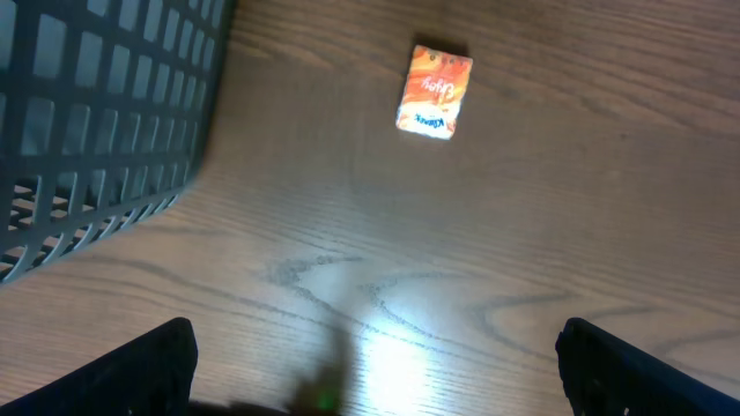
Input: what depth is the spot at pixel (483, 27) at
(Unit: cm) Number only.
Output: 35.5
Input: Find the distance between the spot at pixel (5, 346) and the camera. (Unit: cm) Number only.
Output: 42.7
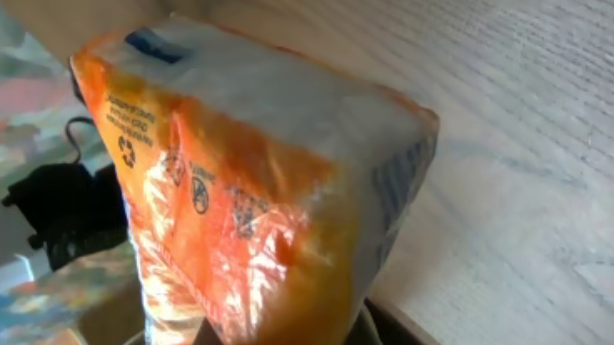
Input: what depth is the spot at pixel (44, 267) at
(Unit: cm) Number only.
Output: 46.1
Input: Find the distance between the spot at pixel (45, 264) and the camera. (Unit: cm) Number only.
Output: 46.0
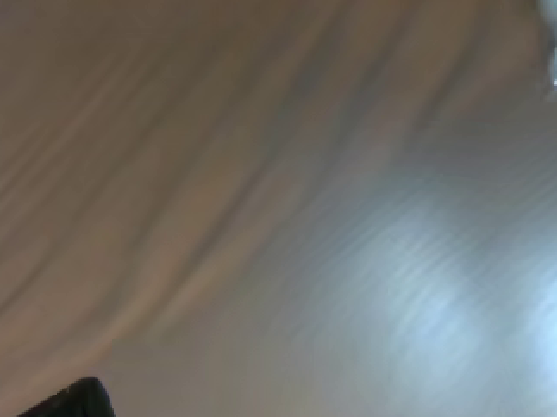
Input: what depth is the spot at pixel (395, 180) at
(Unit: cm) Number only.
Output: 20.9
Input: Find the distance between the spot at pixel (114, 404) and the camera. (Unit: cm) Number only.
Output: 30.8
